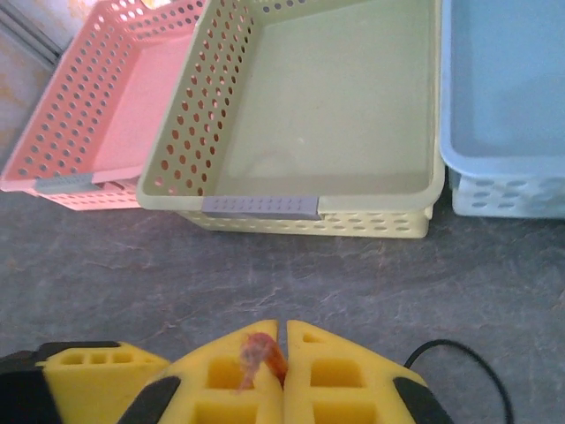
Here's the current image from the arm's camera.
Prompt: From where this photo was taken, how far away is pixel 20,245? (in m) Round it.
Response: Seen from the camera, pixel 20,245 lies at a depth of 0.43 m.

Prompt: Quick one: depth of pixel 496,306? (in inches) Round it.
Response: Pixel 496,306 has a depth from the camera of 8 in.

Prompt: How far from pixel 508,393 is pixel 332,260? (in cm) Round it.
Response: Taking depth into account, pixel 332,260 and pixel 508,393 are 13 cm apart.

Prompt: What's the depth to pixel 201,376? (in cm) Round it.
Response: The range from the camera to pixel 201,376 is 6 cm.

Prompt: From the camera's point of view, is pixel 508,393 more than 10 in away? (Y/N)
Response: N

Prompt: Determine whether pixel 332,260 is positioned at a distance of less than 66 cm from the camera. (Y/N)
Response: Y

